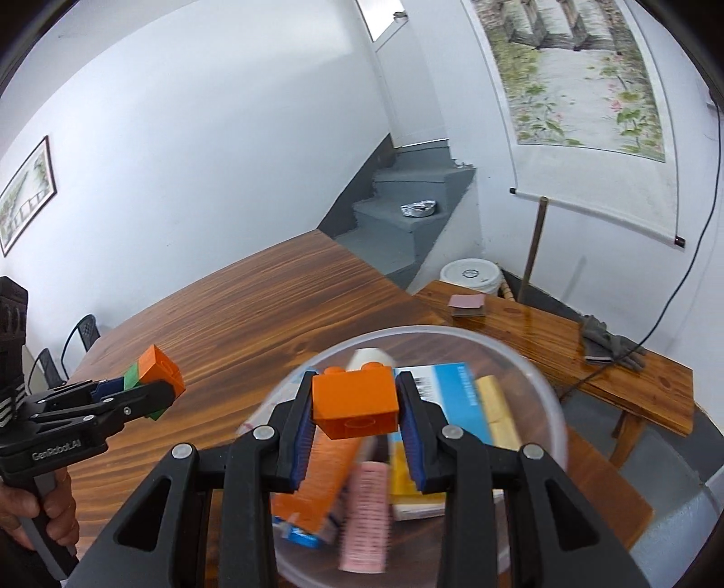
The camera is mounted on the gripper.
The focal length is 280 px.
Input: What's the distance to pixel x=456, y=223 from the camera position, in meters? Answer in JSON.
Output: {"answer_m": 1.299}
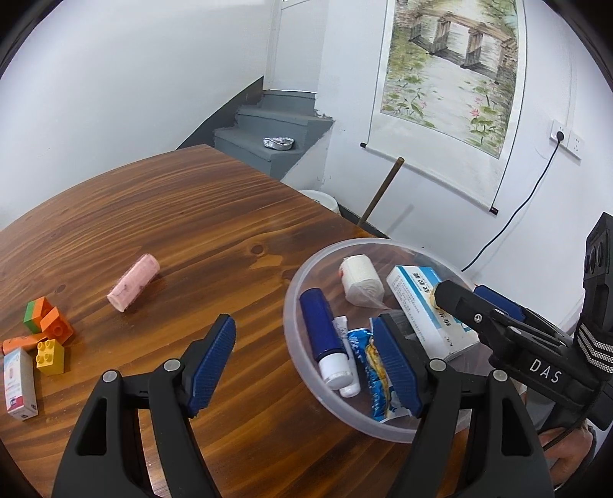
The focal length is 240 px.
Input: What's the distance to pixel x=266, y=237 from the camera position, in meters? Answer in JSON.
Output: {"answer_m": 0.315}
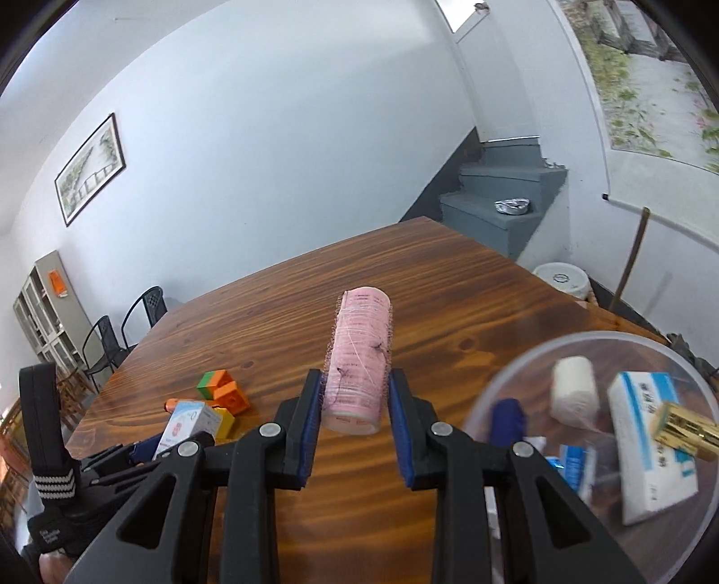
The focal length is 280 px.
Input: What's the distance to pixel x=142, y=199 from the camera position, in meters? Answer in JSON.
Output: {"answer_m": 1.659}
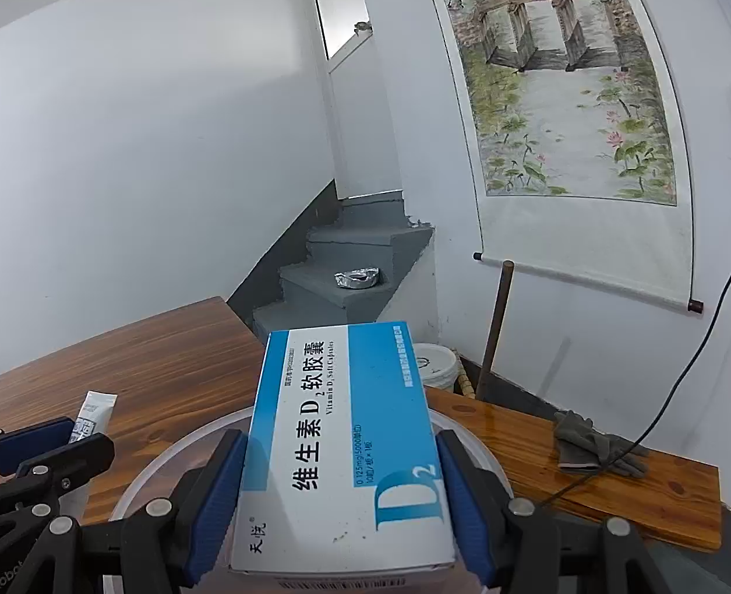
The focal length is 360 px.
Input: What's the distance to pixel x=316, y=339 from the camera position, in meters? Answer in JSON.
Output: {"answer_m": 0.152}
